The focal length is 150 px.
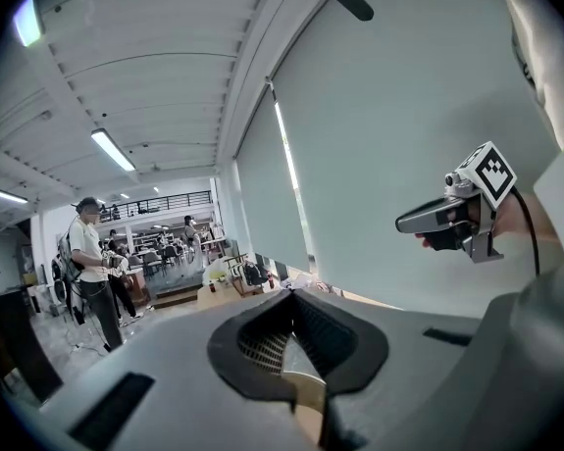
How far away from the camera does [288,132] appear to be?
1.073 metres

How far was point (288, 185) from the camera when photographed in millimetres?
1216

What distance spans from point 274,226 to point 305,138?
3.179ft

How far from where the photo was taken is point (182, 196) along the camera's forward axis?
16.658 feet

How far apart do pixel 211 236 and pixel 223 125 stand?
296.2cm

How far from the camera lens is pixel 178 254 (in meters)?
4.792

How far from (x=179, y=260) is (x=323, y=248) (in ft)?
18.624

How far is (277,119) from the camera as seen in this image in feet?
3.818

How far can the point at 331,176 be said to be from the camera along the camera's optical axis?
828mm

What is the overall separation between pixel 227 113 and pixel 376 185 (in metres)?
1.994

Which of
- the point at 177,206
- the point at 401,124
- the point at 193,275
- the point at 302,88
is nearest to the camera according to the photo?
the point at 401,124

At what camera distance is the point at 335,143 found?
734mm

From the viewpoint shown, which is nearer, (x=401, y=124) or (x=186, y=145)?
(x=401, y=124)

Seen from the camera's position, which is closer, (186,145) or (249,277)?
(249,277)

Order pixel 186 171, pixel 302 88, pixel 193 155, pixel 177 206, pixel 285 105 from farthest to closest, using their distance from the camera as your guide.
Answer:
1. pixel 177 206
2. pixel 186 171
3. pixel 193 155
4. pixel 285 105
5. pixel 302 88

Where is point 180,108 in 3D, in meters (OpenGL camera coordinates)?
(-1.320, 1.477, -1.368)

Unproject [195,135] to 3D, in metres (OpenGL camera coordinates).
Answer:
(-1.457, 1.473, -2.033)

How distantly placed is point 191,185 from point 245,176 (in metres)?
4.271

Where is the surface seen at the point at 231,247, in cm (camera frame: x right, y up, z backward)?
(-118.9, -53.2, -343.5)

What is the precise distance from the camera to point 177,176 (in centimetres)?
294.5

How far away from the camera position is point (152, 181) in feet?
8.762

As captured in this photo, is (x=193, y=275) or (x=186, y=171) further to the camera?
(x=193, y=275)

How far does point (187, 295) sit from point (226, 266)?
1.000 m
